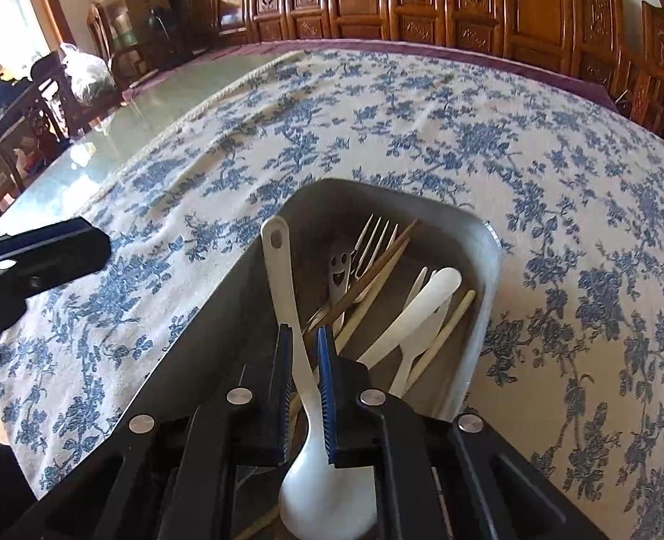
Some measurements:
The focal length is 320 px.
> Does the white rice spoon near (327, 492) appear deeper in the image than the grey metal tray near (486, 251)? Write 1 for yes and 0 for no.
0
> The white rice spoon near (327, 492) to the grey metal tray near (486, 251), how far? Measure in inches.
about 5.4 inches
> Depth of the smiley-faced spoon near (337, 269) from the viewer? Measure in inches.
about 7.7 inches
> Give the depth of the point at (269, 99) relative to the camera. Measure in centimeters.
about 41.5 centimeters
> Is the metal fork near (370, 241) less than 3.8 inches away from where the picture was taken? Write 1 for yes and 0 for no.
0
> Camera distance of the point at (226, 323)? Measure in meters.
about 0.157 meters
